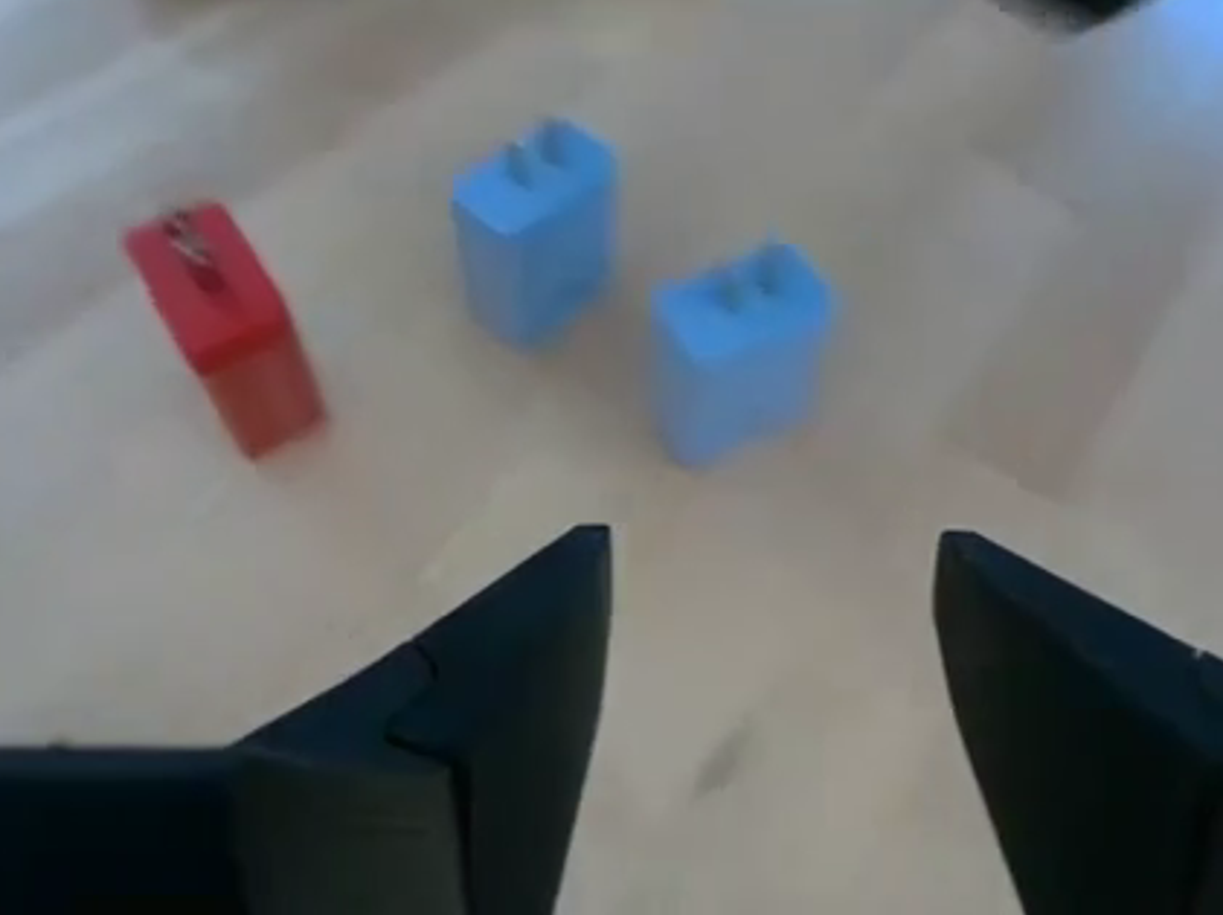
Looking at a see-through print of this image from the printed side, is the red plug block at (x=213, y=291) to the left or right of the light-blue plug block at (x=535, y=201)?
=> Left.
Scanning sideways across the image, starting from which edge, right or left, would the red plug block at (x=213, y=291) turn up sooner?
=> Left.
